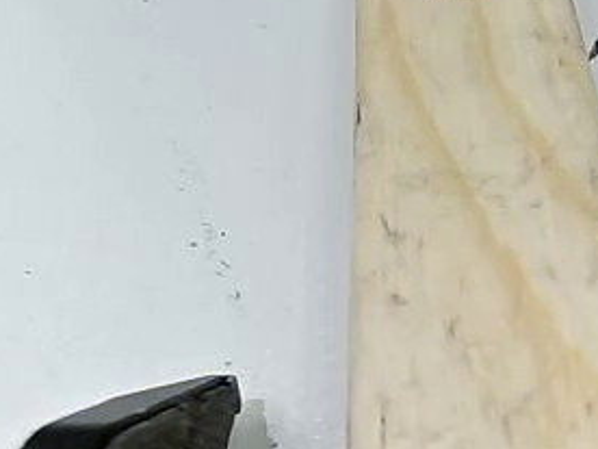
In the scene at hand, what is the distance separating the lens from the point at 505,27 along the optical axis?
0.109 m

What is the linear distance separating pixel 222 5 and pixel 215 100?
0.033m

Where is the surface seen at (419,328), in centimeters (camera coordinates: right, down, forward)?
(1.4, 1.2, 7.9)

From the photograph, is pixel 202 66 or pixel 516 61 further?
pixel 202 66

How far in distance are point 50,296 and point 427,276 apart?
79 mm

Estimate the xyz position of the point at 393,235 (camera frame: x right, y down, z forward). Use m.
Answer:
(0.012, 0.001, 0.089)

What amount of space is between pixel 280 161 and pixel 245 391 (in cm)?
5.2

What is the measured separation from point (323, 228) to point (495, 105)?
44mm

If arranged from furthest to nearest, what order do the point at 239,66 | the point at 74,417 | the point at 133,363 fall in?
1. the point at 239,66
2. the point at 133,363
3. the point at 74,417

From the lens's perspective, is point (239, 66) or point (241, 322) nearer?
point (241, 322)

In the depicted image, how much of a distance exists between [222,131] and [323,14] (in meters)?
0.042

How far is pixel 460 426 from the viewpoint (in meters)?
0.069

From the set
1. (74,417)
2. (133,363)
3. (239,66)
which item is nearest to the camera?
(74,417)

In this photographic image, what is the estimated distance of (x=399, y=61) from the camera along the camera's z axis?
11.1 cm

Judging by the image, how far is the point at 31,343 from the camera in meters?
0.128

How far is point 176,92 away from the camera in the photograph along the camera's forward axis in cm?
16.3

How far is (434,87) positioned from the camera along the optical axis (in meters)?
0.105

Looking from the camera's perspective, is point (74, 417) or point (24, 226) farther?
point (24, 226)

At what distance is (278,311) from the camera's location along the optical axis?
120mm

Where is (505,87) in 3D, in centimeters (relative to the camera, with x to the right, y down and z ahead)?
(3.1, -2.1, 10.1)

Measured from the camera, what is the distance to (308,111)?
5.98 inches

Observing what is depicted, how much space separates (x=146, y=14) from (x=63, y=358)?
9.4 centimetres

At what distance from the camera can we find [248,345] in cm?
11.7
